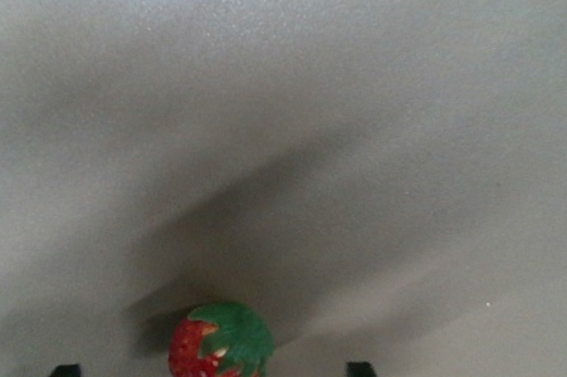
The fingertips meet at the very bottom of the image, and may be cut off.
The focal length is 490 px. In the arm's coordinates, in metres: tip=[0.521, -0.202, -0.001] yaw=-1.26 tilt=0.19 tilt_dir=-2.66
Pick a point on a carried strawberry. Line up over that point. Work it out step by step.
Carried strawberry: pixel (223, 344)
Going straight down, the gripper lands at: (214, 373)
Offset right in the image ≈ 0.003 m
Offset up in the image ≈ 0.019 m
Image right, in the arm's axes = (cos(yaw), sin(yaw)) = (cos(-1.26), sin(-1.26)) = (0.306, -0.952)
Image up, in the arm's axes = (-sin(yaw), cos(yaw)) = (0.952, 0.306)
Move = offset right × image right + offset up × image up = 0.003 × (0.306, -0.952) + 0.019 × (0.952, 0.306) = (0.019, 0.003) m
New position = tip + move = (0.521, -0.202) + (0.019, 0.003) = (0.540, -0.199) m
Distance to move = √(0.019² + 0.003²) = 0.019 m
Lined up before the move (within 0.02 m)? 0.019 < 0.02, so yes
